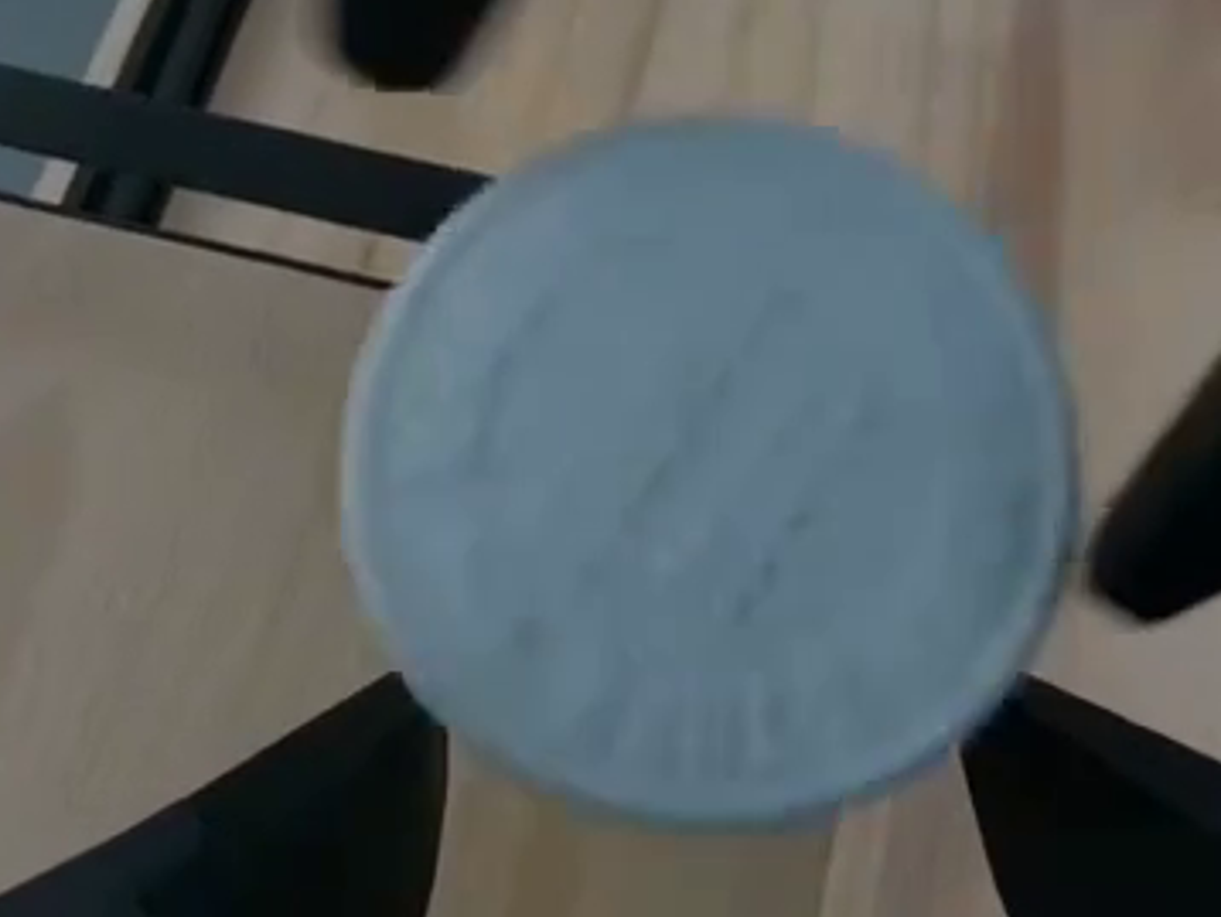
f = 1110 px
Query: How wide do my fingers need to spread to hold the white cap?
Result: 4.3 centimeters
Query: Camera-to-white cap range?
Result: 6.6 centimeters
